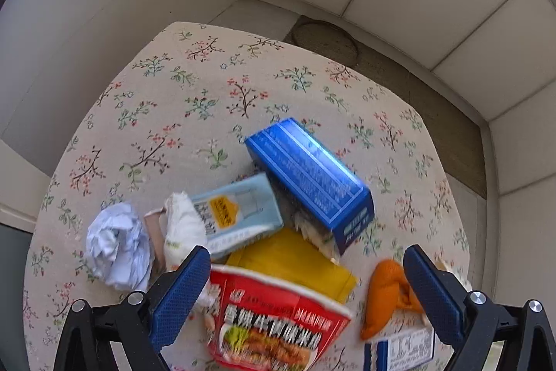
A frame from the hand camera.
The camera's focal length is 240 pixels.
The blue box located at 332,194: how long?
12.8 centimeters
